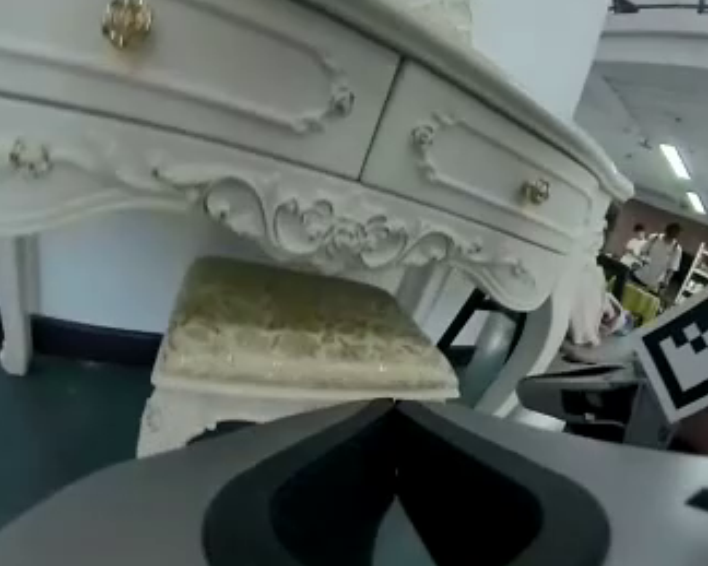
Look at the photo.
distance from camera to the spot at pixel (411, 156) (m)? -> Around 0.287m
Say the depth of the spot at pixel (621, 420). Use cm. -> Around 18.9cm
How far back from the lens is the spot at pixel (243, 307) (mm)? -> Around 379mm
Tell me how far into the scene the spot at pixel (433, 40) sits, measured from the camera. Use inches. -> Around 8.9in
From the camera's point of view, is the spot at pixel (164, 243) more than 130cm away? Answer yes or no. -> No
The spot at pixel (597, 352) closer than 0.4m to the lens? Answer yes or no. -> No
